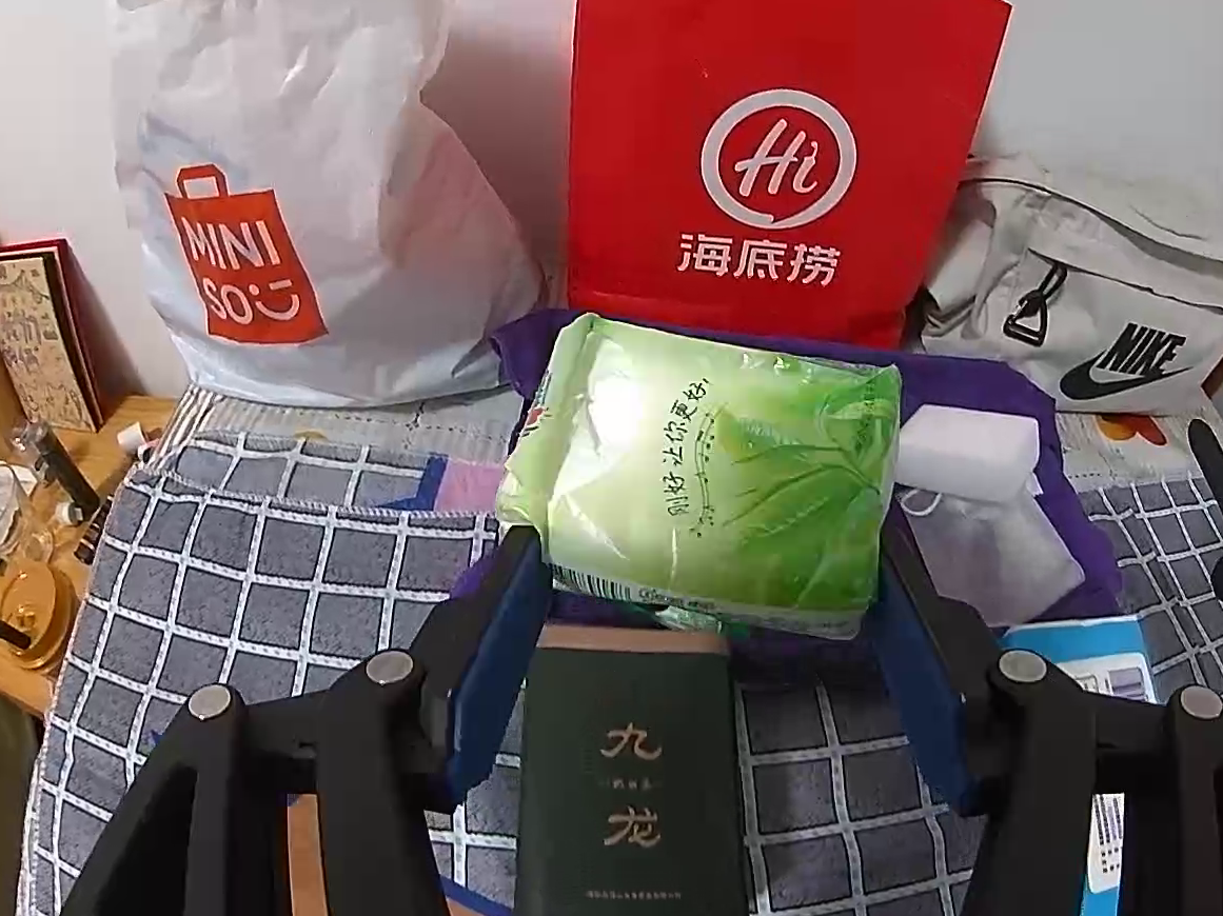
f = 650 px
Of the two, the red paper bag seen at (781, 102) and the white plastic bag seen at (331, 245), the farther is the red paper bag.
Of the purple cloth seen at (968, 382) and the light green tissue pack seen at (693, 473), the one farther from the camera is the purple cloth.
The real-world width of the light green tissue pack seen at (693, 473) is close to 7.0 cm.
